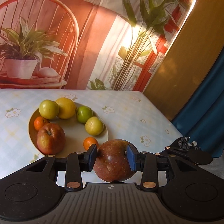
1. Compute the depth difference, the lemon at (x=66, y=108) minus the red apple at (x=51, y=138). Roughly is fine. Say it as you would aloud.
Eighty-nine millimetres
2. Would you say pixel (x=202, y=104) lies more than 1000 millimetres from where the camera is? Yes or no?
No
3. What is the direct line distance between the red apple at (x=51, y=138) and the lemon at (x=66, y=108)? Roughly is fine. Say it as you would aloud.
One hundred seven millimetres
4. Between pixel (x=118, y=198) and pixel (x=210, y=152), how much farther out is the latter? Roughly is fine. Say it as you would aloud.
Five hundred forty-six millimetres
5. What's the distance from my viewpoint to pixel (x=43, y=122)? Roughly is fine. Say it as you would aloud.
Two hundred fifty-six millimetres
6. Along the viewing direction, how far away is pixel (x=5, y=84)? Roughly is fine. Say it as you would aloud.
Three hundred eighty-seven millimetres
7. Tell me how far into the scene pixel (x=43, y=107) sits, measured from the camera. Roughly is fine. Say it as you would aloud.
Two hundred fifty-five millimetres
